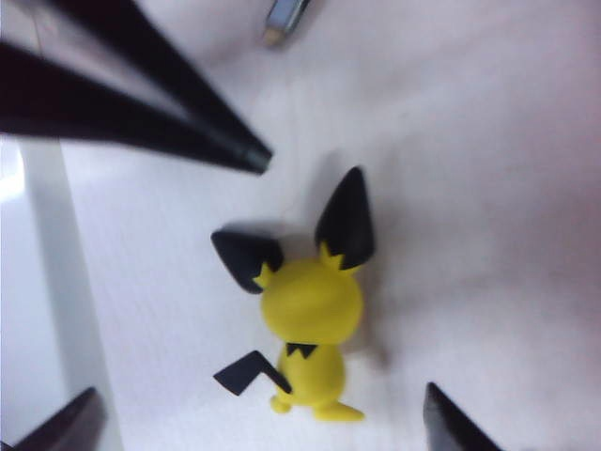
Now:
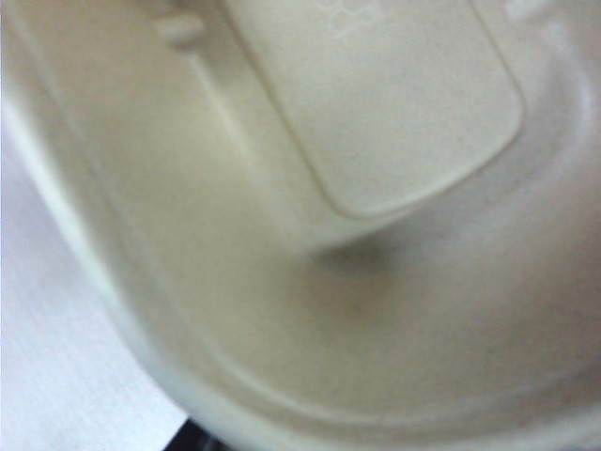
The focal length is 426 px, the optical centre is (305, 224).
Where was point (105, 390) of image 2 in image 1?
out of view
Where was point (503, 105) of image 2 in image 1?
out of view
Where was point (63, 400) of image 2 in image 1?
out of view
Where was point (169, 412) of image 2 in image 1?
out of view
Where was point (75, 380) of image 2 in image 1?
out of view
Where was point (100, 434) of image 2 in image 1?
out of view
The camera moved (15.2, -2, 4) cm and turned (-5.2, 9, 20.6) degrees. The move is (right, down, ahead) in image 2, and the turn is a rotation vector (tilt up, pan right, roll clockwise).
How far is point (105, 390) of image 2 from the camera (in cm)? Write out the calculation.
Same point in image 1: out of view, so can't triangulate
Depth ≈ 10.7 cm
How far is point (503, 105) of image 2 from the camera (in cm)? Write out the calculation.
Same point in image 1: out of view, so can't triangulate
Depth ≈ 9.7 cm
